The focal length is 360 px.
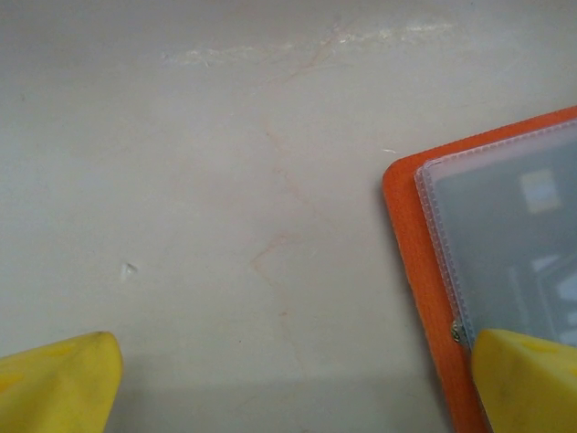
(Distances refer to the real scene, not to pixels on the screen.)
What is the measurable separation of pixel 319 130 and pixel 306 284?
1.86 inches

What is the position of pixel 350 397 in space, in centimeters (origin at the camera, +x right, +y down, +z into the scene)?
(1.8, 5.4, 10.6)

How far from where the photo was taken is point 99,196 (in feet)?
0.370

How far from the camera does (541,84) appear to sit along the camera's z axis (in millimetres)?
108

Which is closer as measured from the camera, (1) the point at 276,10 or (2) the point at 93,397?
(2) the point at 93,397

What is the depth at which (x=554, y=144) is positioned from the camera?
10.4 centimetres

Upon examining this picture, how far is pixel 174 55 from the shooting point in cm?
11.4

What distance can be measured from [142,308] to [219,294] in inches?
0.96

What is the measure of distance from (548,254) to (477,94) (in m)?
0.052

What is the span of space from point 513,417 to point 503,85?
91 millimetres

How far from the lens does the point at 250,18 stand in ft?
0.372

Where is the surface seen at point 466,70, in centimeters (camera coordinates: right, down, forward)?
(5.5, -4.5, 11.0)

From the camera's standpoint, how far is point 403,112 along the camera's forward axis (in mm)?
110

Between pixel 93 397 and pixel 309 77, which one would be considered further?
pixel 309 77

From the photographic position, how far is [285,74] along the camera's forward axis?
112 millimetres

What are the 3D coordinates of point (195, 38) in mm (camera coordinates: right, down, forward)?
(-30, -57, 114)

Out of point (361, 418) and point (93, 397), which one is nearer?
point (93, 397)

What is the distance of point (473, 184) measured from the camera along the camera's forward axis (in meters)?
0.106

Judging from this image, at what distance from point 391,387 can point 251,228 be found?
63 mm

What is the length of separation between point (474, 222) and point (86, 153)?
0.122m

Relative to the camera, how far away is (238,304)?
109mm
